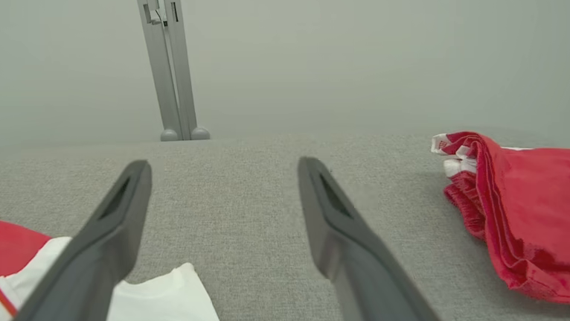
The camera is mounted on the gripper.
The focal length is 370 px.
Operator: How far into the scene is the spot at pixel (x=317, y=175), counting from the camera?
a: 77.0 cm
b: 20.1 cm
c: 10.3 cm
d: 39.3 cm
Robot: c
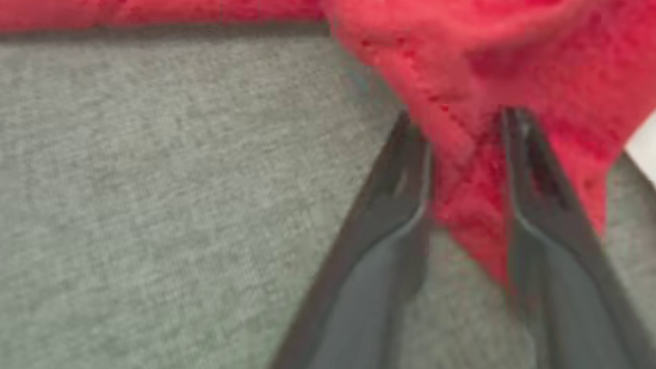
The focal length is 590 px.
Operator: How far into the scene is the spot at pixel (x=527, y=1), counting from the camera?
a: 20.1 cm
b: 9.3 cm
Robot: b
